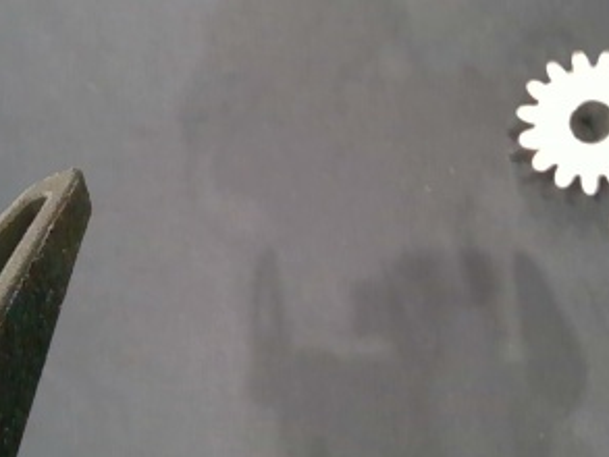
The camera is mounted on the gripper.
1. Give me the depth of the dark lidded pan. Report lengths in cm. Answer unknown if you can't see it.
unknown
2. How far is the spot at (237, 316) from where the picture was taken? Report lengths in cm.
29.2 cm
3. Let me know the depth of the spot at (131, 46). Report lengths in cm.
30.1 cm
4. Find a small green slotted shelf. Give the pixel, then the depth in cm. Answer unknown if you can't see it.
unknown
